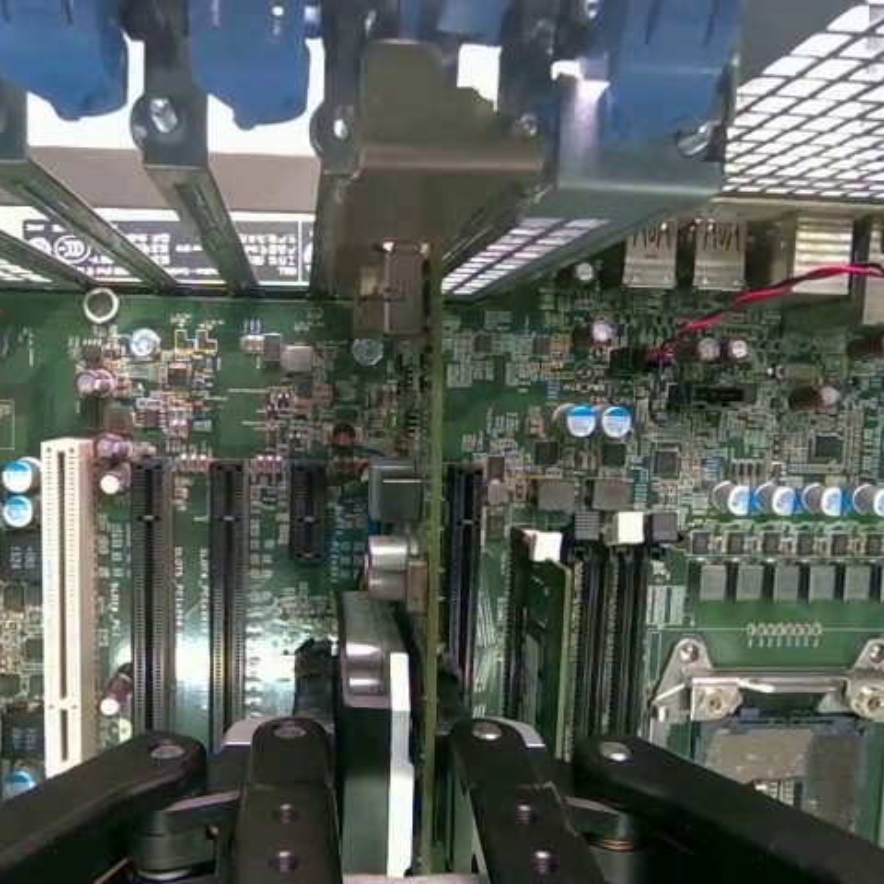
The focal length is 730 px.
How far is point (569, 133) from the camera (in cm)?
8.2
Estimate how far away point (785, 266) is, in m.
0.170
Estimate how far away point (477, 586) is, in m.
0.192
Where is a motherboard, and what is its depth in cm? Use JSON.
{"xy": [266, 371], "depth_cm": 19.1}
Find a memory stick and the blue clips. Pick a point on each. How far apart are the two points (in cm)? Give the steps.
Memory stick: at (540, 625), depth ≈ 18.1 cm
Blue clips: at (245, 56), depth ≈ 7.0 cm
Difference across the image ≈ 10.2 cm
Depth difference = 18.1 − 7.0 = 11.1 cm
Total distance = √(difference across the image² + depth difference²) = √(10.2² + 11.1²) = 15.1 cm
